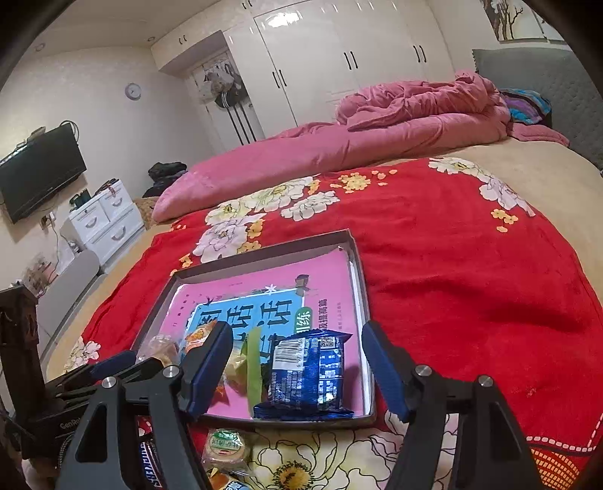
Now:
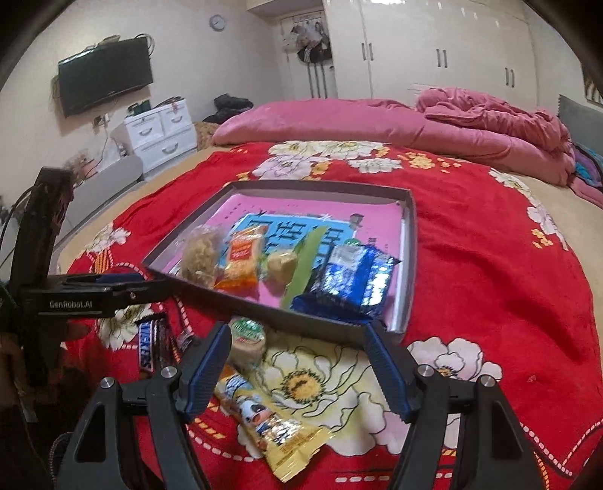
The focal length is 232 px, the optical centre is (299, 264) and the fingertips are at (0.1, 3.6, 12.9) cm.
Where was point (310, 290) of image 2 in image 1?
[266, 398]
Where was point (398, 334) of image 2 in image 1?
[368, 417]
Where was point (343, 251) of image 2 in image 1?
[285, 351]
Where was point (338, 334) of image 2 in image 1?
[309, 425]
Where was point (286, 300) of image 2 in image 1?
[249, 407]
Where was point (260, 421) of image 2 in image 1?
out of view
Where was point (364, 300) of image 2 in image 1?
[320, 398]
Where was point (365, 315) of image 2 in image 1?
[325, 411]
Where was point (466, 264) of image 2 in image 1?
[429, 294]
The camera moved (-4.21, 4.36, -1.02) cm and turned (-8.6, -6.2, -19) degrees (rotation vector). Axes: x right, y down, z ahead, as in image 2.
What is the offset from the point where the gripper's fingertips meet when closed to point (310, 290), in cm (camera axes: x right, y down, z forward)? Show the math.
Same point in image 1: (266, 398)
Lens distortion: too large to triangulate
Estimated depth ≈ 17.9 cm
Right of the camera = (x - centre x) × depth / focal length = (310 - 299) × 17.9 / 232 = 0.8 cm
Down from the camera = (y - centre y) × depth / focal length = (290 - 264) × 17.9 / 232 = 2.0 cm
From the fingertips = (right, down, depth) - fingertips = (0.8, 2.0, 17.9) - (0.1, 3.6, 12.9) = (0.7, -1.6, 5.0) cm
Would closing now pinch that exact spot? no
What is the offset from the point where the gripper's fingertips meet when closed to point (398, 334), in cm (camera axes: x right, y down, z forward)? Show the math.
Same point in image 1: (368, 417)
Lens distortion: too large to triangulate
Estimated depth ≈ 14.3 cm
Right of the camera ≈ 6.8 cm
Down from the camera ≈ 4.8 cm
From the fingertips = (right, down, depth) - fingertips = (6.8, 4.8, 14.3) - (0.1, 3.6, 12.9) = (6.7, 1.2, 1.4) cm
Would closing now pinch that exact spot? no
